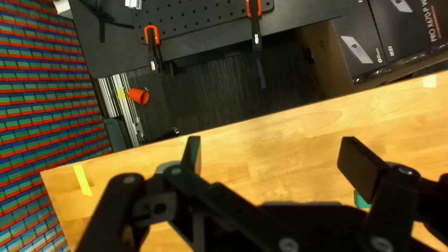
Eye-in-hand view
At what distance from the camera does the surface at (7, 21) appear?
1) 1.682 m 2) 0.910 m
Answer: 2
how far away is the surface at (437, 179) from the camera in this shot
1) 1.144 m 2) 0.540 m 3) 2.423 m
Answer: 2
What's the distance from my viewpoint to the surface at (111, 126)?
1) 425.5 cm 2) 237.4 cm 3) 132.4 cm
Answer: 3
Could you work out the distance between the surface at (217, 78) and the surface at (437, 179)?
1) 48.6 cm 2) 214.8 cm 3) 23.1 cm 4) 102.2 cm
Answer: 4
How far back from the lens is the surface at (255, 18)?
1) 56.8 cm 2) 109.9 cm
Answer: 1
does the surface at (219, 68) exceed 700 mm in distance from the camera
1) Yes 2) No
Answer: 1
